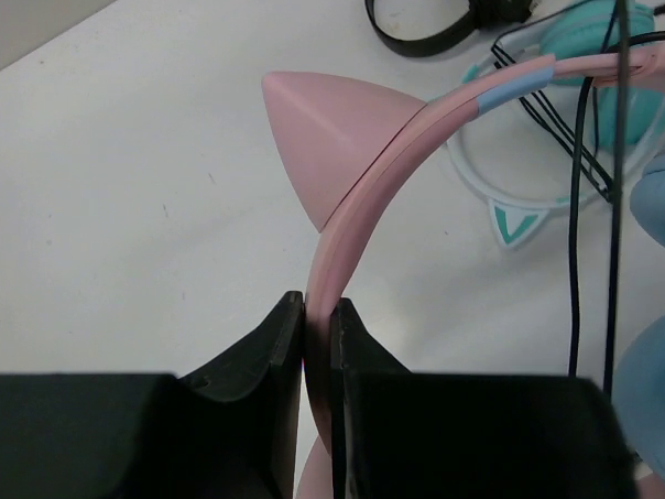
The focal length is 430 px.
Input: What is the direct line distance between the point at (268, 272) and the point at (326, 115)? Give it in mm. Leave out the unit.
Output: 336
Input: What is the direct line distance between the point at (284, 57) and the point at (559, 128)? Give it in mm. Leave out the unit.
Output: 308
Input: What is the direct line distance between the point at (120, 186) and the point at (226, 312)? Give it in mm. Leave out the unit.
Output: 207
Input: Which one is closer up, the point at (326, 115) or the point at (268, 272)?
Output: point at (326, 115)
Input: Let me know the depth of the point at (213, 152). Give it in mm. Leave out the unit.
Output: 493
Input: Camera-to-point at (559, 128) range? Give it in mm. Leave out the unit.
Output: 404
Input: Are the camera and the point at (284, 57) separated by more than 400 mm? Answer yes or no.
Output: Yes.
